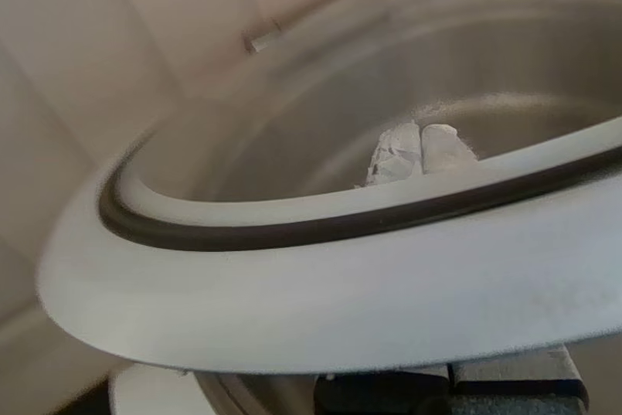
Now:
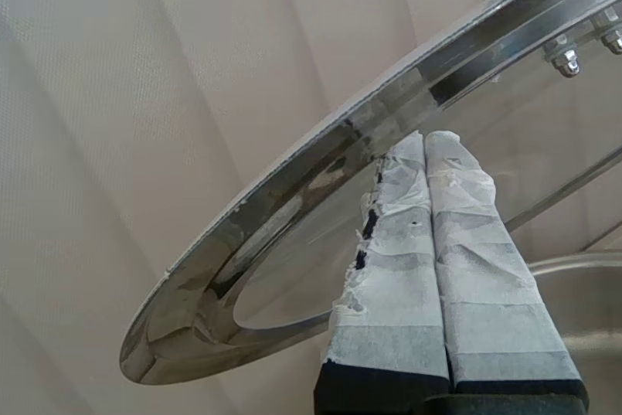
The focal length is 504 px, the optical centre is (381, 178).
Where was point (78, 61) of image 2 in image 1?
out of view
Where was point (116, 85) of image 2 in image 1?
out of view
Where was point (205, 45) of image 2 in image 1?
out of view
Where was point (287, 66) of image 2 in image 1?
out of view
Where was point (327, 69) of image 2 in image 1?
out of view
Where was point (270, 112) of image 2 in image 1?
out of view
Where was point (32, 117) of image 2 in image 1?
out of view
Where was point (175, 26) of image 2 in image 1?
out of view
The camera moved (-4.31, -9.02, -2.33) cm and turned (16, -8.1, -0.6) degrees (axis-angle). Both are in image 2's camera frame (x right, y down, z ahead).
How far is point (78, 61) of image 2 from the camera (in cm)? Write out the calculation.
Same point in image 1: out of view, so can't triangulate
Depth ≈ 27.2 cm
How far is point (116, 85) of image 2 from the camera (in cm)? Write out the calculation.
Same point in image 1: out of view, so can't triangulate
Depth ≈ 28.3 cm
